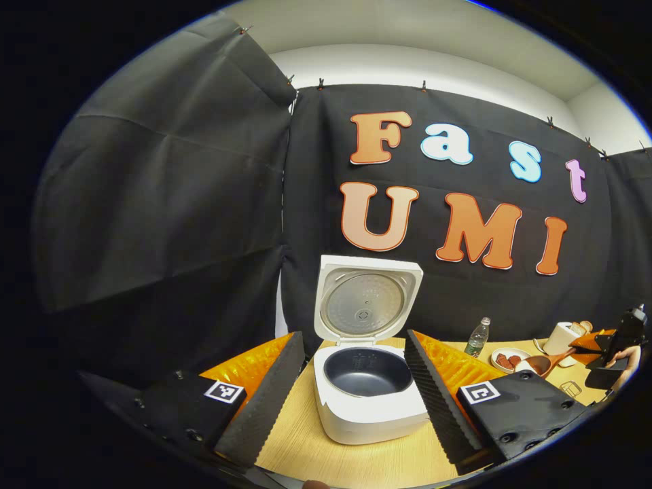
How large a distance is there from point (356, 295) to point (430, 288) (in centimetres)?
52.6

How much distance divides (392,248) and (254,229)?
568 mm

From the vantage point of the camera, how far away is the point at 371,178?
0.875 meters

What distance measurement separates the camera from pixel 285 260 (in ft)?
3.478

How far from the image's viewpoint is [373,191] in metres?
0.875

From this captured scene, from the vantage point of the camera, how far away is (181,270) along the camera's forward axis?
0.493m

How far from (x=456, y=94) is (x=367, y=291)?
1155 mm

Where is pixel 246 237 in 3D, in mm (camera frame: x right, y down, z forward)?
(-301, -31, 784)

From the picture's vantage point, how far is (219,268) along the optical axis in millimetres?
649

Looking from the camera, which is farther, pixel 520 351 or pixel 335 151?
pixel 335 151

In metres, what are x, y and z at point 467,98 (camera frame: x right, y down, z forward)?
(0.678, -0.862, 0.675)

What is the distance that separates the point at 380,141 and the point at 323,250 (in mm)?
632

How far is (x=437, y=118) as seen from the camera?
74.8 cm

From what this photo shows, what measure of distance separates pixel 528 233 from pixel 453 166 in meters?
0.486

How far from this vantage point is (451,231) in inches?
30.27

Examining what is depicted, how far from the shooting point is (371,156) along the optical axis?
2.840 ft

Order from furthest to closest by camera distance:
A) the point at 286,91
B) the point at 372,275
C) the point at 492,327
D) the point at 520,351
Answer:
1. the point at 286,91
2. the point at 492,327
3. the point at 520,351
4. the point at 372,275

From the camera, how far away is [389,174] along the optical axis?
84.6cm

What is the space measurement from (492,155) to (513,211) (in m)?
0.300

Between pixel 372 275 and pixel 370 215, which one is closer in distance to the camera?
pixel 372 275

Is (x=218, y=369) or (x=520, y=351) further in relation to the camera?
(x=520, y=351)

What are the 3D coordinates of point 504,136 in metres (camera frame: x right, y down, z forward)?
(0.809, -0.591, 0.634)

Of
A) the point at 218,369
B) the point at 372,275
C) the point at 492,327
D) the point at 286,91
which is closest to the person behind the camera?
the point at 218,369
